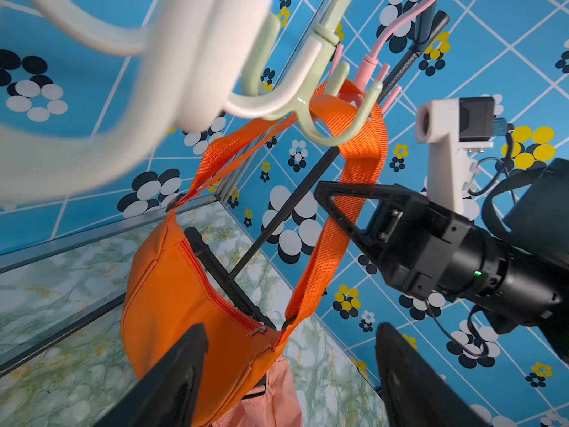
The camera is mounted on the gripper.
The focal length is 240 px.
Between the spot at pixel x=400, y=234 and the spot at pixel x=414, y=360, the one that comes first in depth is the spot at pixel x=414, y=360.
Seen from the camera, the spot at pixel x=510, y=373 lies at a depth of 54.9cm.
Seen from the camera, of the spot at pixel x=453, y=143 and the spot at pixel x=537, y=29 the further one is the spot at pixel x=537, y=29.
Of the spot at pixel x=154, y=211 and the spot at pixel x=371, y=233, the shallower in depth is the spot at pixel x=371, y=233.
A straight line from the spot at pixel x=537, y=29 to the spot at pixel x=154, y=211 would be 83.9cm long.
